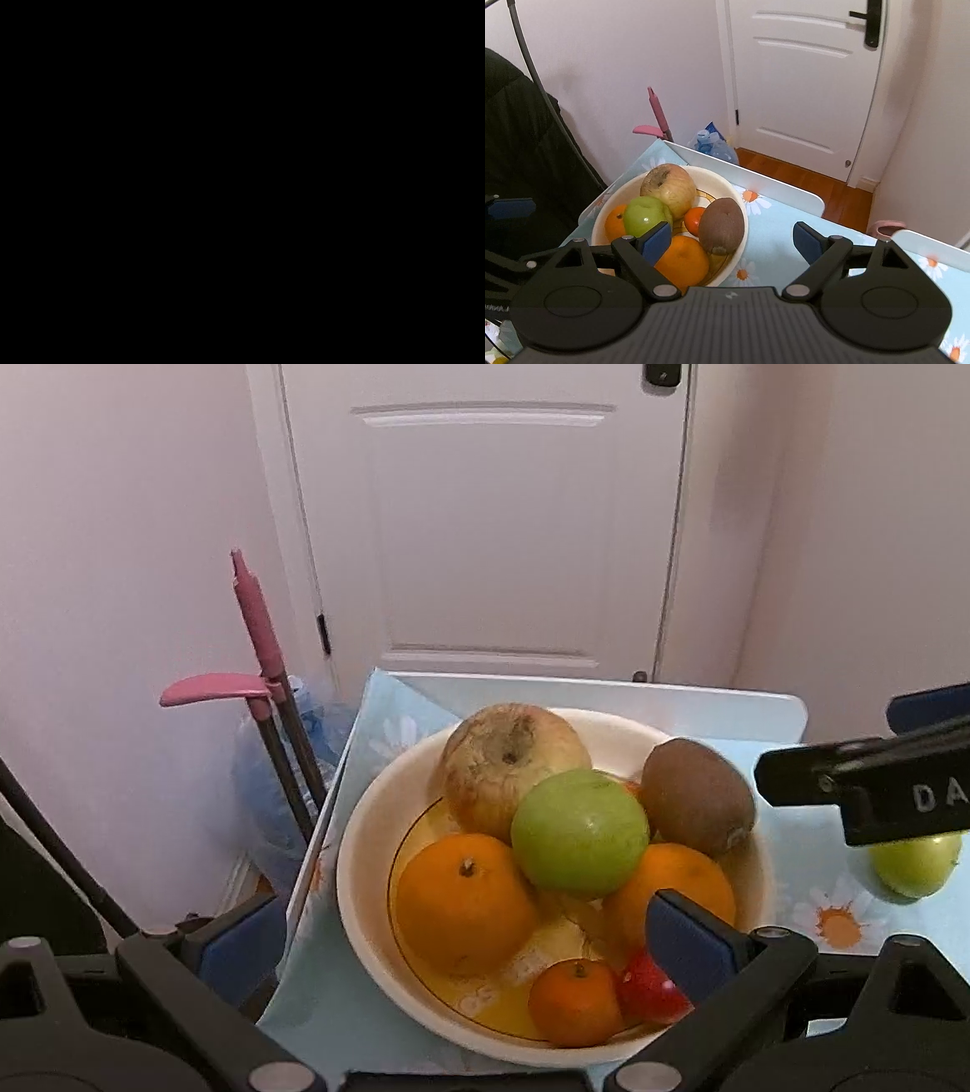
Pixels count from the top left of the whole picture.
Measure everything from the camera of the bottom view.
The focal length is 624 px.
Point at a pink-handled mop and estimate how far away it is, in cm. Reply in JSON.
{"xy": [262, 632], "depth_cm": 46.7}
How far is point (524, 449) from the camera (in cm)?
104.8
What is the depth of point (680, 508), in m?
1.084
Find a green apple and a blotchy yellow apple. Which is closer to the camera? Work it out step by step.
Green apple: at (578, 833), depth ≈ 22.4 cm
Blotchy yellow apple: at (513, 757), depth ≈ 27.5 cm
Compare the depths: 22.4 < 27.5
Answer: green apple
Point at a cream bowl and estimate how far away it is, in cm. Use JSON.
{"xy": [362, 849], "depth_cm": 28.5}
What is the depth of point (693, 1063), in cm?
6.3
